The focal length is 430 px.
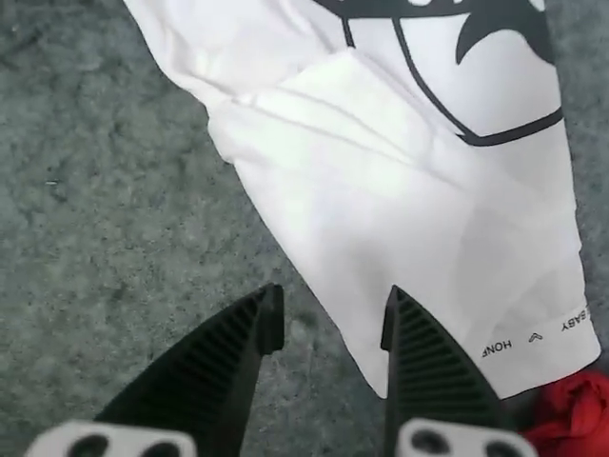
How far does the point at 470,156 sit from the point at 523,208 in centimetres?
3.6

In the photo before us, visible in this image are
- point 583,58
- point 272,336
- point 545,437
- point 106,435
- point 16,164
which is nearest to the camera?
point 106,435

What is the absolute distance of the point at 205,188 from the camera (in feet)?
0.57

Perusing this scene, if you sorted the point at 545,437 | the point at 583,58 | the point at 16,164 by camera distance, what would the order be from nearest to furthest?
the point at 16,164, the point at 583,58, the point at 545,437

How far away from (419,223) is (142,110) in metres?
0.12

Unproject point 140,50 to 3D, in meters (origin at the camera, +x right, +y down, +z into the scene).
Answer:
(-0.063, -0.065, 0.157)

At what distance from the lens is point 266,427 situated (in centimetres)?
21.0

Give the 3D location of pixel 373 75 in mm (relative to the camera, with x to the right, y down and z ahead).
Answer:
(23, -60, 169)

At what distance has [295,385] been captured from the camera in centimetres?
20.6

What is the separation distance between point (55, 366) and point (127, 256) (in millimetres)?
60

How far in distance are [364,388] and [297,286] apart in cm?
6.6

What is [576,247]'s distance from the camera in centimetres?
19.6

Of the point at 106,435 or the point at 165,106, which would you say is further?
the point at 165,106

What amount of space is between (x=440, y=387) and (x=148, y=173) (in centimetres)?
13.3

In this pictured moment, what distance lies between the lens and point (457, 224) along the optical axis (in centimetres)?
18.9

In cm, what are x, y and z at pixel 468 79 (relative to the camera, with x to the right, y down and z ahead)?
(6.3, -6.1, 17.7)

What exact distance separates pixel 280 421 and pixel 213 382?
13.5cm

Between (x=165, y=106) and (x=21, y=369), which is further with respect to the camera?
(x=21, y=369)

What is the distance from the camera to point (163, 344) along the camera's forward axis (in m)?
0.19

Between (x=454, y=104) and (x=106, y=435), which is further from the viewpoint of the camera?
(x=454, y=104)

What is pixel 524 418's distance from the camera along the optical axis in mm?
228

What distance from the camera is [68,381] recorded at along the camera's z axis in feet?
0.62

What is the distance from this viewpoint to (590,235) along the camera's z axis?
0.678 feet
